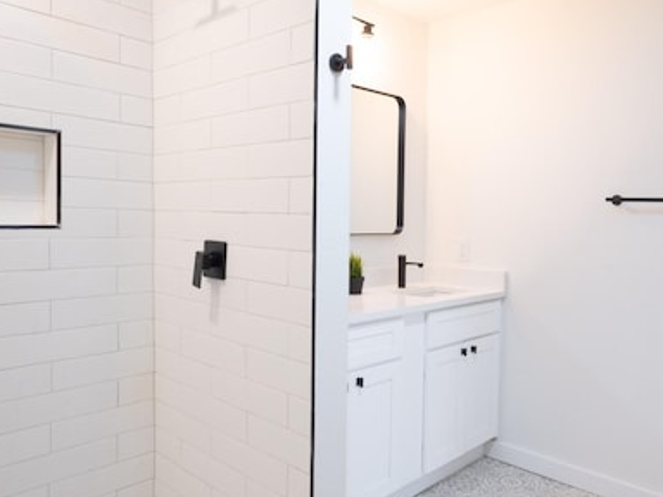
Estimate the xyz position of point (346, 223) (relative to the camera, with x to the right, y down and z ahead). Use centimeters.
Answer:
(4, -7, 161)

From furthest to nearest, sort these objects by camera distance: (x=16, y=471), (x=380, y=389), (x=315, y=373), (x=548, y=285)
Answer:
(x=548, y=285)
(x=380, y=389)
(x=16, y=471)
(x=315, y=373)

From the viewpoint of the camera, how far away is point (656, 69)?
232cm

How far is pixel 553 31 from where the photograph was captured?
2.68 meters

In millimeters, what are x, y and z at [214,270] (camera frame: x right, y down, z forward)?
(-332, 64, 1821)

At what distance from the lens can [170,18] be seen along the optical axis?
2.04 meters

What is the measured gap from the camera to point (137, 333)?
6.96ft

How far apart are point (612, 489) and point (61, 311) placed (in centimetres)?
229

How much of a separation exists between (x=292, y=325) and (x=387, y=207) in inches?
60.8

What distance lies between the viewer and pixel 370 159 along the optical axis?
295cm

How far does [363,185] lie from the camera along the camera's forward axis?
9.59 ft

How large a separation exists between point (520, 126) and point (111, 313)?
196cm

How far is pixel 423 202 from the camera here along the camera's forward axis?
324 centimetres

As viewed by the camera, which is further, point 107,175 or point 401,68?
point 401,68

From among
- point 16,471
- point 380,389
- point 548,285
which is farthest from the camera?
point 548,285

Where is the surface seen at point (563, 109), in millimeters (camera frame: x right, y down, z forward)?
(1068, -641, 2649)

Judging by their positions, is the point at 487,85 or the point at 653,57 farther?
the point at 487,85

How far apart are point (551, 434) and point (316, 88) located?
2.07 metres

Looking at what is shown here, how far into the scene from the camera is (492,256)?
296 centimetres

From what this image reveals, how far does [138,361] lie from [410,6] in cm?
208

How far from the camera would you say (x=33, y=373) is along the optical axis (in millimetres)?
1923

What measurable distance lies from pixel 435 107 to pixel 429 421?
1647 millimetres

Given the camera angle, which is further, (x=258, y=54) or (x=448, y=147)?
(x=448, y=147)
